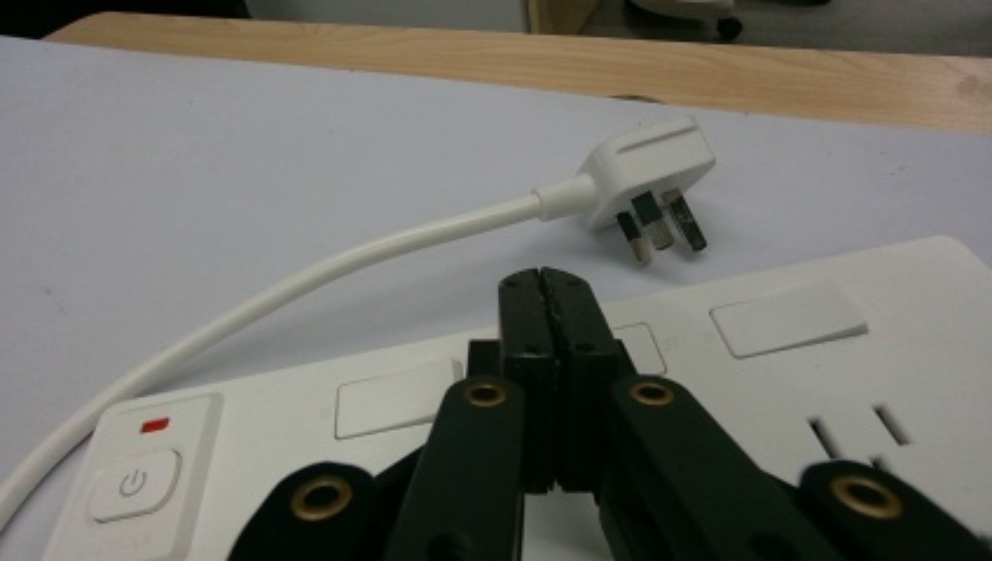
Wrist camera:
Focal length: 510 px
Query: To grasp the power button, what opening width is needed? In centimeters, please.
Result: Roughly 1.9 cm.
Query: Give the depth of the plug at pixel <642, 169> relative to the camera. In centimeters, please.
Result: Roughly 14.2 cm.
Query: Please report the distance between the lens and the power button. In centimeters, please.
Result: Roughly 10.8 cm.
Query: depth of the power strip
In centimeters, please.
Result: Roughly 10.6 cm.
